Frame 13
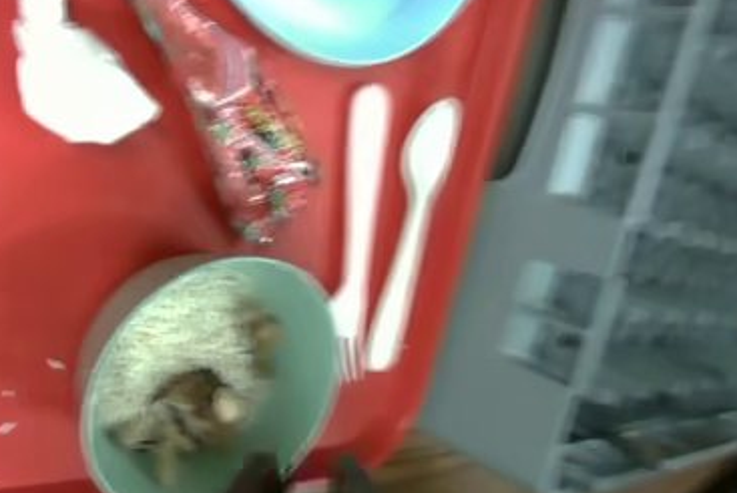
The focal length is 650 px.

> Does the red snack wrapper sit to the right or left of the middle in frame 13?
left
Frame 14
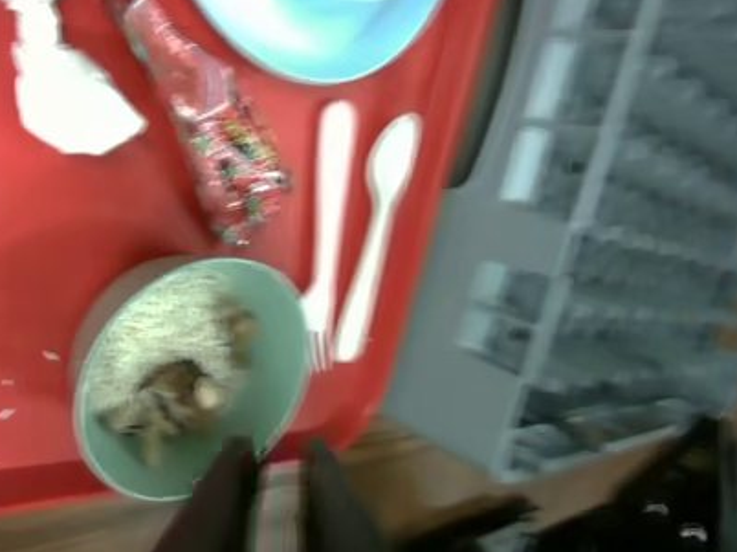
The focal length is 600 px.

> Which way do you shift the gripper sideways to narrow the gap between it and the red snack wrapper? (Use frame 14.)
left
